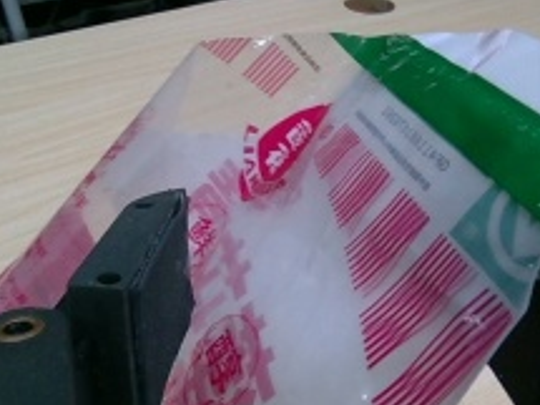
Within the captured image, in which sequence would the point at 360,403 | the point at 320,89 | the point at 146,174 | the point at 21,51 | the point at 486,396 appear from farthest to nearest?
the point at 21,51 → the point at 486,396 → the point at 146,174 → the point at 320,89 → the point at 360,403

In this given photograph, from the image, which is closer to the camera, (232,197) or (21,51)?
(232,197)

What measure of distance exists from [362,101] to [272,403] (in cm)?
5.8

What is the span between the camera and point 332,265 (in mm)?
96

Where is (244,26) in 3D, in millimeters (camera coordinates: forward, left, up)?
(496, 22, 156)

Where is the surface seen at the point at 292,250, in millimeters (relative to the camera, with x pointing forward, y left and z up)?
(103, -4, -9)

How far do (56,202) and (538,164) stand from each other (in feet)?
0.905

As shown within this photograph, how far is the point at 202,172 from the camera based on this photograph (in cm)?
13.6

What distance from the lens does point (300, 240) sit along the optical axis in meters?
0.103

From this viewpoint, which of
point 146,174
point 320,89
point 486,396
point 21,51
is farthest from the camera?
point 21,51

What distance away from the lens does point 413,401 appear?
0.078m

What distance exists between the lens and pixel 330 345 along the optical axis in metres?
0.090

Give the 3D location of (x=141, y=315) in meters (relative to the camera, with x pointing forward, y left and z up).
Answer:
(0.077, 0.018, -0.016)

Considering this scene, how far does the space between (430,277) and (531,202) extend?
1.8cm

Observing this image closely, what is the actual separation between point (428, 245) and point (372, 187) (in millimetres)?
16

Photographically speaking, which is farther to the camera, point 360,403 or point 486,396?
point 486,396

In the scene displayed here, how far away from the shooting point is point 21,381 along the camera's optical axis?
2.43 inches

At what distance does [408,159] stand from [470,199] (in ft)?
0.047

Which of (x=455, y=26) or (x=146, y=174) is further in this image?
(x=455, y=26)

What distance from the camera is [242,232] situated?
0.386 feet

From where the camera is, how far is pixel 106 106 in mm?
385

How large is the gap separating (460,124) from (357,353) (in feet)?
0.133

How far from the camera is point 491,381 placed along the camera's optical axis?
8.49 inches
